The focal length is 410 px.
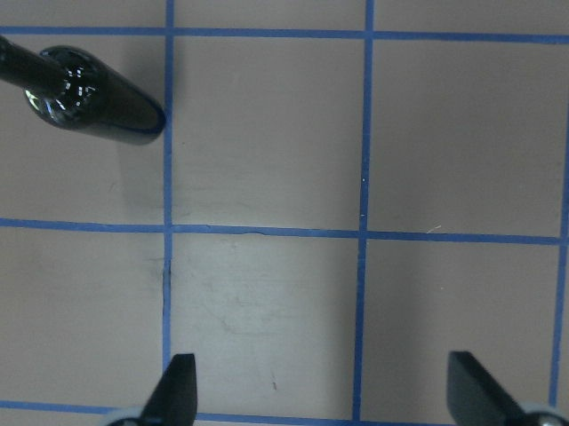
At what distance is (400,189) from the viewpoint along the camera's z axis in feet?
1.636

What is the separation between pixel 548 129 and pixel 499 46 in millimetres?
114

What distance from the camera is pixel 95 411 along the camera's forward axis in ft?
1.736

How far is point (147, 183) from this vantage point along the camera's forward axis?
0.511 m

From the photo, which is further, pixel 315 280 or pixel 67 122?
pixel 315 280

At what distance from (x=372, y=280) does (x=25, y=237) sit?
44.0 cm

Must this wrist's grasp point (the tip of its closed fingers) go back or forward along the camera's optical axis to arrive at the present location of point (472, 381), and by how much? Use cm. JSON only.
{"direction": "back", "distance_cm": 3.5}

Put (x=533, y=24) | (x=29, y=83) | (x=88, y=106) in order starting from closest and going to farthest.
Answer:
(x=29, y=83) < (x=88, y=106) < (x=533, y=24)

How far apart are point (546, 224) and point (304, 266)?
0.970 feet

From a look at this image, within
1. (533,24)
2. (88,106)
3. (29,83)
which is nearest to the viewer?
(29,83)

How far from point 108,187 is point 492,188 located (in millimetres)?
470

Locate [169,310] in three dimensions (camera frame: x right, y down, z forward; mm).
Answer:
(-150, 124, 518)

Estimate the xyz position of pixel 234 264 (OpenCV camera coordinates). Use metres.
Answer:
(-0.067, 0.065, 0.512)

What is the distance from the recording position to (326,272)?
0.507 m

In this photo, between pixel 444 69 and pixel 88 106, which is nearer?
pixel 88 106

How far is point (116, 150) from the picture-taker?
510 millimetres

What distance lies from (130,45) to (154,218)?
21.4 cm

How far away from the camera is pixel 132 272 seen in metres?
0.517

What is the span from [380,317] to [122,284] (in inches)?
12.80

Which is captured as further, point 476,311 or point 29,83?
point 476,311

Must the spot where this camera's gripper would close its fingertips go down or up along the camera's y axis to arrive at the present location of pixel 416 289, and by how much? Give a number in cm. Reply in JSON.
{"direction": "down", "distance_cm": 3.7}

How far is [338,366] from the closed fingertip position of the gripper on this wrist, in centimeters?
38.1

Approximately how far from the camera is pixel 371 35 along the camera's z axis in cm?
48.9

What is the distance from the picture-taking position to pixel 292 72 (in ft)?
1.626

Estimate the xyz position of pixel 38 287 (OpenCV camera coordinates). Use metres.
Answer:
(-0.318, 0.096, 0.523)

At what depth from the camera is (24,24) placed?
1.658 ft

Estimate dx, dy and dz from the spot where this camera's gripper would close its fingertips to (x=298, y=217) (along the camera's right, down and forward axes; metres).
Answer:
(0.000, -0.052, 0.345)
